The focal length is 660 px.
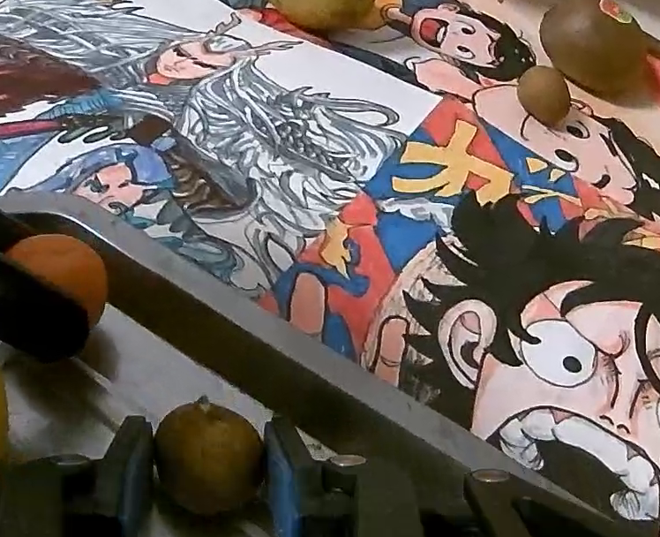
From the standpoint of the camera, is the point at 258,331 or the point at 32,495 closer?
the point at 32,495

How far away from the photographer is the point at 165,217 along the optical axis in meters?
0.222

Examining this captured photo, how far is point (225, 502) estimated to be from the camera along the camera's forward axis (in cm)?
13.5

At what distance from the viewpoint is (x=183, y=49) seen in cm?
30.5

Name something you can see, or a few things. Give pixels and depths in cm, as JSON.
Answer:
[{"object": "brown fruit", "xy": [208, 457], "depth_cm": 13.3}]

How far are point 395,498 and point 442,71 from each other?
0.291 meters

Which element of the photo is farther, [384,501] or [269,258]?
[269,258]

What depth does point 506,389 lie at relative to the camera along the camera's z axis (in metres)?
0.207

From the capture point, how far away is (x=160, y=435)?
5.41 inches

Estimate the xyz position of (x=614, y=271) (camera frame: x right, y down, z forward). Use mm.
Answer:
(117, 1, 253)

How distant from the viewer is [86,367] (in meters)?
0.183

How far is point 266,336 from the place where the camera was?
18.9cm

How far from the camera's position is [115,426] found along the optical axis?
172 mm

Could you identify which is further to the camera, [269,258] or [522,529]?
[269,258]

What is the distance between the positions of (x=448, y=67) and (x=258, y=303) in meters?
0.201

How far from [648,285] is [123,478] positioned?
0.734ft

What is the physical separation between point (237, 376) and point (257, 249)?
51 mm

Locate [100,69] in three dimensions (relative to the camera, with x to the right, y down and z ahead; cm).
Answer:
(-10.3, -9.2, 27.9)
